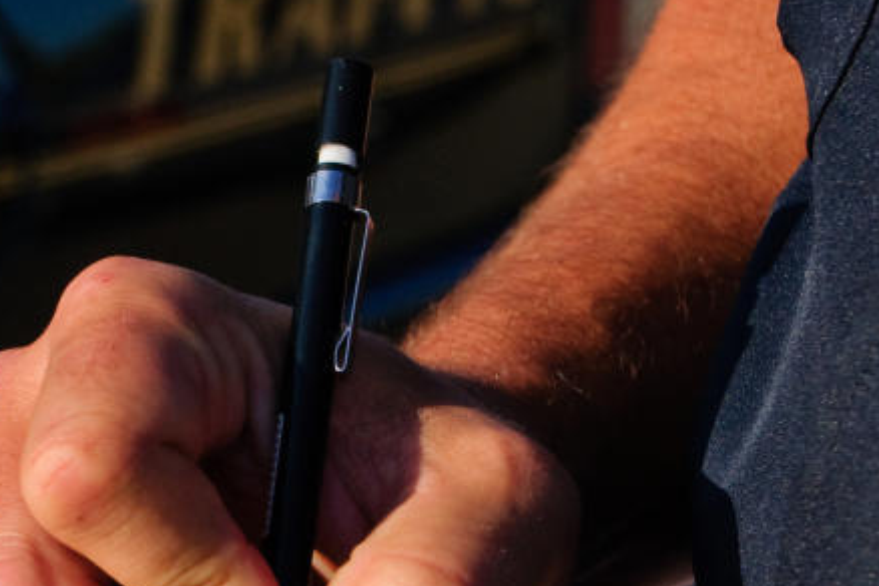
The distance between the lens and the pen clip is 21.1 inches.
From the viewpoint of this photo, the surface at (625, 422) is 24.0 inches away.
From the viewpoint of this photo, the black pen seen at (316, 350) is 20.8 inches away.
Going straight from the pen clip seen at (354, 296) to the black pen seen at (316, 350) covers 0.5 inches.
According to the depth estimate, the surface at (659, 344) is 24.6 inches from the camera.
